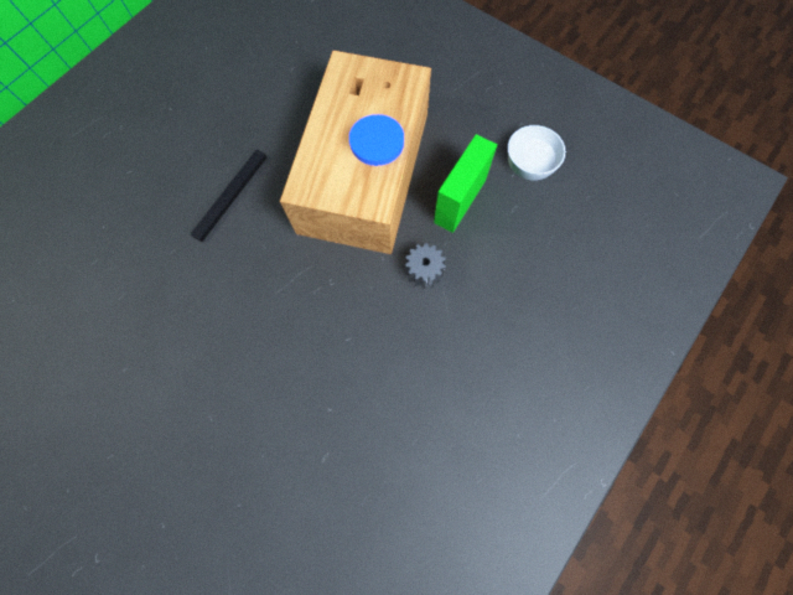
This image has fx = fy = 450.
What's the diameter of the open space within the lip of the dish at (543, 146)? About 0.051 m.
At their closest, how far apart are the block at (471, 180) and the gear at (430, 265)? About 0.028 m.
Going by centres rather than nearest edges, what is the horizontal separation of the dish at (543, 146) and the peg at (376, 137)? About 0.149 m.
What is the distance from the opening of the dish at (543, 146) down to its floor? About 0.014 m.
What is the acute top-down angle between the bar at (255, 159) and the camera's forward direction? About 32°.
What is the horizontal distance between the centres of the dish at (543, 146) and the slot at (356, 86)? About 0.168 m.
